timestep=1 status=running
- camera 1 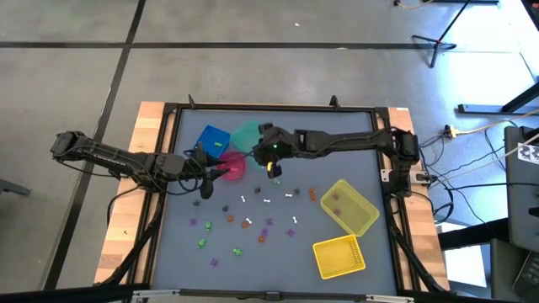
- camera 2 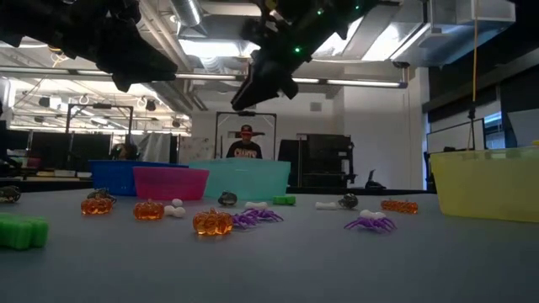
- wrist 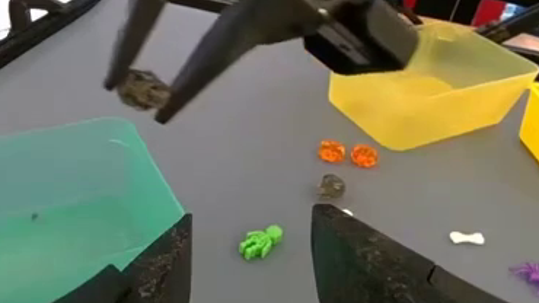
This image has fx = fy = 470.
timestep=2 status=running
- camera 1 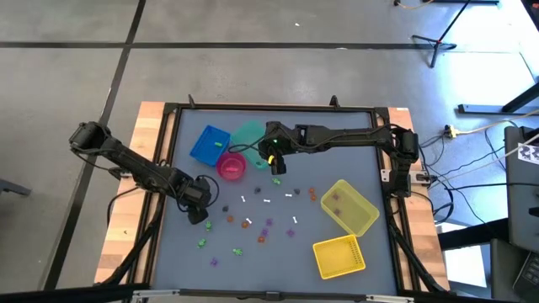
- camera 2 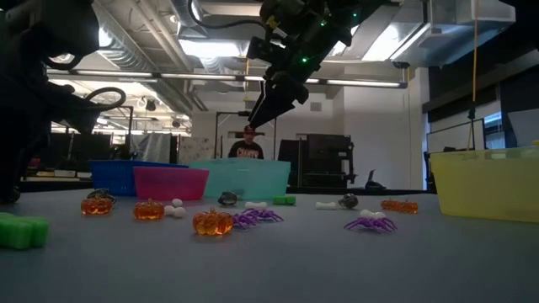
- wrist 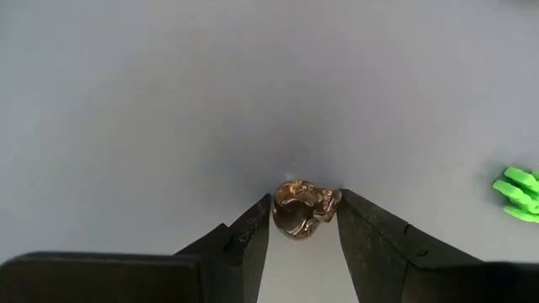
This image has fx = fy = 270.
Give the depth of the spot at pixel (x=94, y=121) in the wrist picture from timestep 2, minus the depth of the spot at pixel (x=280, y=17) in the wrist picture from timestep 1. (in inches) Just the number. -4.2
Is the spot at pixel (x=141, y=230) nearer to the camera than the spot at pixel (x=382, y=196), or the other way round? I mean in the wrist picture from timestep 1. spot at pixel (x=141, y=230)
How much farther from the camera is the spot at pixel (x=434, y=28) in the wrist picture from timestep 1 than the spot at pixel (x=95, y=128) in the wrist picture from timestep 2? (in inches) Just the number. 19.5
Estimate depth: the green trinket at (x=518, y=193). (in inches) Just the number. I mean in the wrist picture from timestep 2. 4.1
